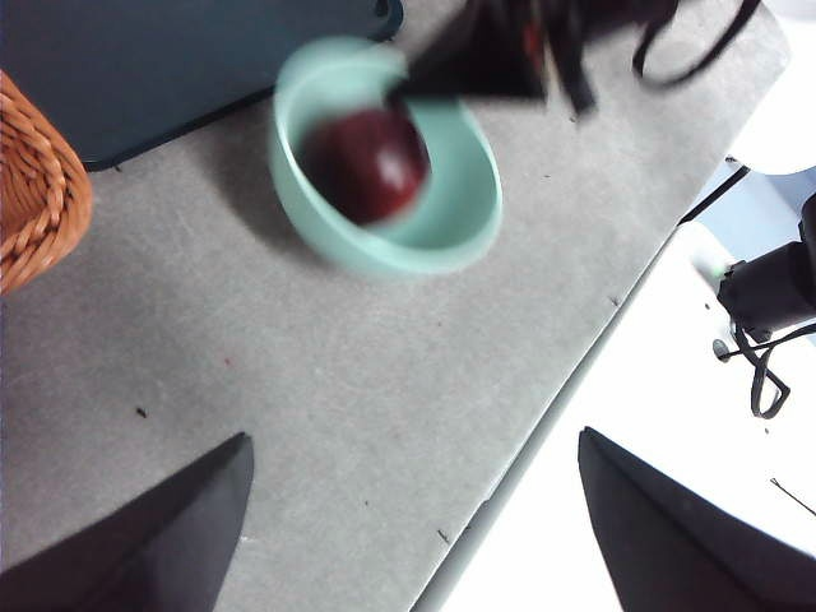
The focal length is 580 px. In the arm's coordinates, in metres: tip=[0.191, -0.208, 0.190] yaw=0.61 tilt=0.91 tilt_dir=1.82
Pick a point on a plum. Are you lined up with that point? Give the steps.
Plum: pixel (365, 163)
Spot straight below the gripper: (263, 531)
Error right in the image ≈ 0.017 m
Error up in the image ≈ 0.165 m
Image right, in the arm's axes = (cos(yaw), sin(yaw)) = (cos(0.61), sin(0.61)) = (0.820, 0.573)
Image up, in the arm's axes = (-sin(yaw), cos(yaw)) = (-0.573, 0.820)
Move = error right × image right + error up × image up = 0.017 × (0.820, 0.573) + 0.165 × (-0.573, 0.820) = (-0.081, 0.145) m
Goal = tip + move = (0.191, -0.208) + (-0.081, 0.145) = (0.110, -0.063) m
Distance to move = √((-0.081)² + 0.145²) = 0.166 m
Lined up (within 0.02 m)? 0.166 ≥ 0.02, so no
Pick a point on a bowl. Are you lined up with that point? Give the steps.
Bowl: pixel (448, 231)
Spot straight below the gripper: (263, 531)
Error right in the image ≈ 0.080 m
Error up in the image ≈ 0.164 m
Image right, in the arm's axes = (cos(yaw), sin(yaw)) = (cos(0.61), sin(0.61)) = (0.820, 0.573)
Image up, in the arm's axes = (-sin(yaw), cos(yaw)) = (-0.573, 0.820)
Move = error right × image right + error up × image up = 0.080 × (0.820, 0.573) + 0.164 × (-0.573, 0.820) = (-0.028, 0.180) m
Goal = tip + move = (0.191, -0.208) + (-0.028, 0.180) = (0.163, -0.028) m
Distance to move = √((-0.028)² + 0.180²) = 0.182 m
Lined up (within 0.02 m)? 0.182 ≥ 0.02, so no
